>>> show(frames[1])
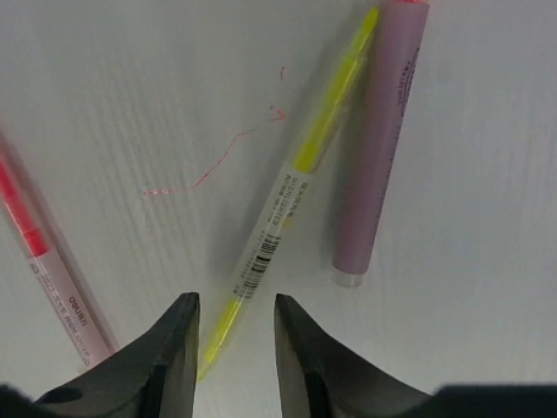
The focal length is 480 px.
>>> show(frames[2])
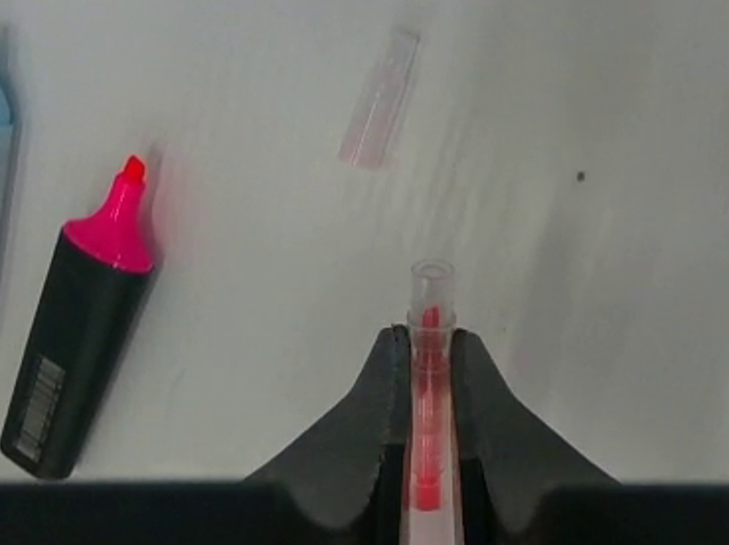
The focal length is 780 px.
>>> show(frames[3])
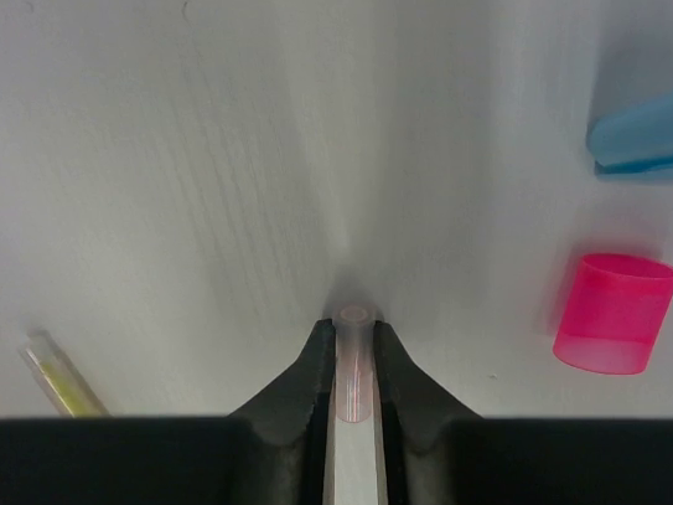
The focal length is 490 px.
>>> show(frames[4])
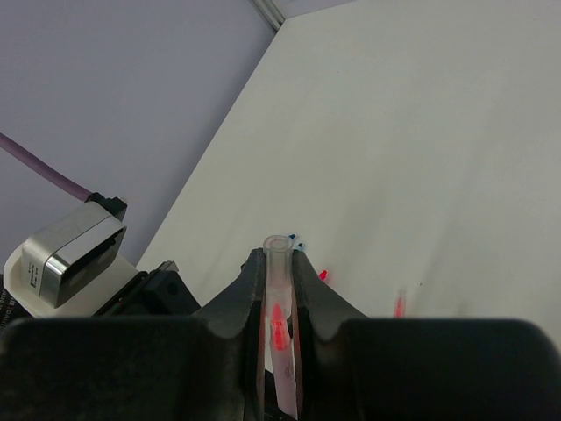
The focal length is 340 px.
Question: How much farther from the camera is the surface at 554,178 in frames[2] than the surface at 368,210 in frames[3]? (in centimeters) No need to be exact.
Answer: 4

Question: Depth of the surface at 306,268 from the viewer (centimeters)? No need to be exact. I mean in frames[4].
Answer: 12

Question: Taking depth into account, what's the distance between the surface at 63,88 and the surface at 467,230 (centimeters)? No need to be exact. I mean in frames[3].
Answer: 11

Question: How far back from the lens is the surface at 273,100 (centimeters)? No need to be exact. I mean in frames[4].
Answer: 69

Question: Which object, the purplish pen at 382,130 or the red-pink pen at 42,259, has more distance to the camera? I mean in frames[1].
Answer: red-pink pen

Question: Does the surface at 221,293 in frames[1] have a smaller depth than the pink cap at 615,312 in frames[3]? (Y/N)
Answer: N

